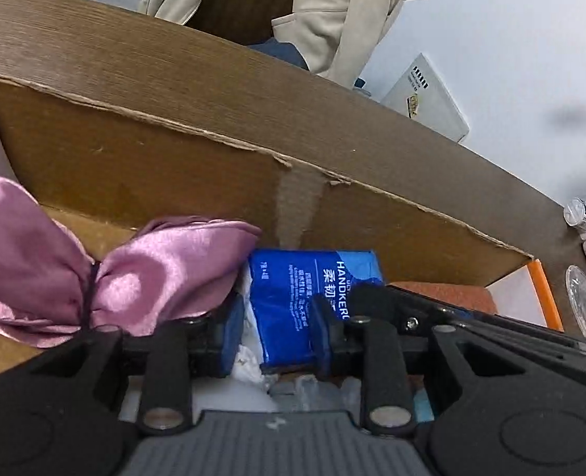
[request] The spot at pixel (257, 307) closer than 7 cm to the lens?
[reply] no
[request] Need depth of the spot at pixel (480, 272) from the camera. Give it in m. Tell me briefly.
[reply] The distance from the camera to the spot at pixel (480, 272) is 0.237 m.
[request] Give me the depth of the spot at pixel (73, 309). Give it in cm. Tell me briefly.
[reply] From the lens, the spot at pixel (73, 309) is about 11.2 cm away.
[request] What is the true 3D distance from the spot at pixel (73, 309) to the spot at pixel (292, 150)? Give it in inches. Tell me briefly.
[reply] Straight-line distance, the spot at pixel (73, 309) to the spot at pixel (292, 150): 8.0 in.
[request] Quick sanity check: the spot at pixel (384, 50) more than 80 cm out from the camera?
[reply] yes
